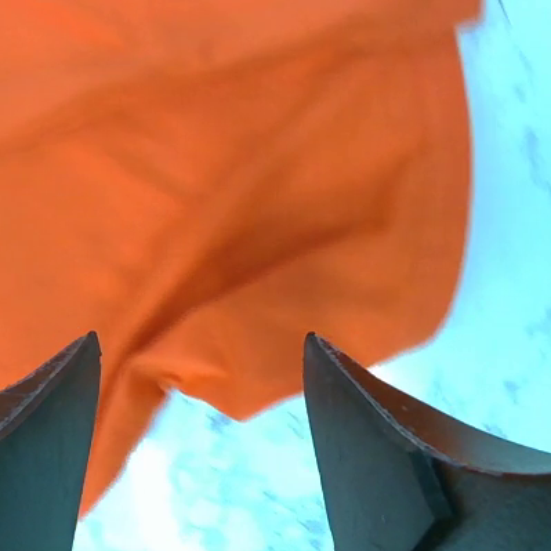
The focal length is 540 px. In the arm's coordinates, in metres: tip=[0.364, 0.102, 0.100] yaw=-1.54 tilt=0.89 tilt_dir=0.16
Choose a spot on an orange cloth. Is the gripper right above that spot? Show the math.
Orange cloth: pixel (192, 152)
Going straight down, the gripper lands at: (230, 326)
Error right in the image ≈ -0.016 m
Error up in the image ≈ 0.075 m
Image right, in the arm's axes = (cos(yaw), sin(yaw)) = (cos(-1.54), sin(-1.54)) = (0.031, -1.000)
Image up, in the arm's axes = (-sin(yaw), cos(yaw)) = (1.000, 0.031)
Move = error right × image right + error up × image up = -0.016 × (0.031, -1.000) + 0.075 × (1.000, 0.031) = (0.075, 0.018) m
Goal = tip + move = (0.364, 0.102) + (0.075, 0.018) = (0.439, 0.120) m
Length of the move = √(0.075² + 0.018²) = 0.077 m
Lined up (within 0.02 m)? 0.077 ≥ 0.02, so no
